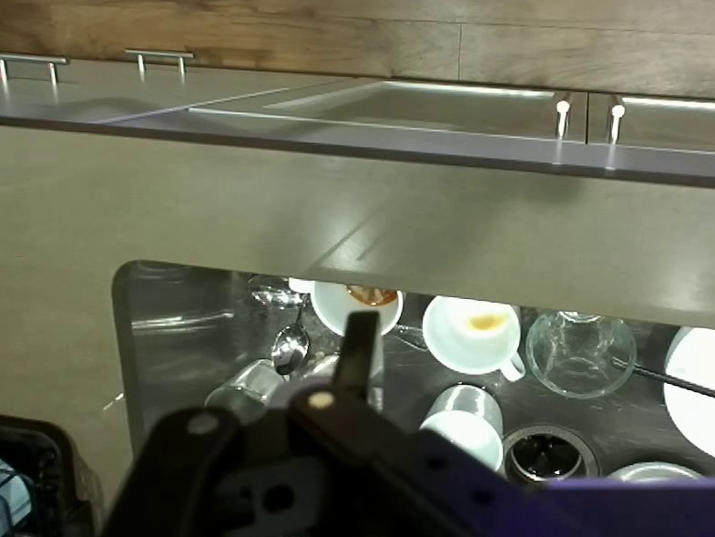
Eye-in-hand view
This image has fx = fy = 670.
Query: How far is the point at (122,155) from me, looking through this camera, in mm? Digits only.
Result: 514
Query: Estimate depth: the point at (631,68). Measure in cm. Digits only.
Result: 125.7
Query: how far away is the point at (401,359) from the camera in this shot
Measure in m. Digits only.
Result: 0.719
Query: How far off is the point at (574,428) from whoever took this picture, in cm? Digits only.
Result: 70.2
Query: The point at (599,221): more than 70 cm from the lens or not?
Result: No.
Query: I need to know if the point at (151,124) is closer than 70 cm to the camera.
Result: Yes.
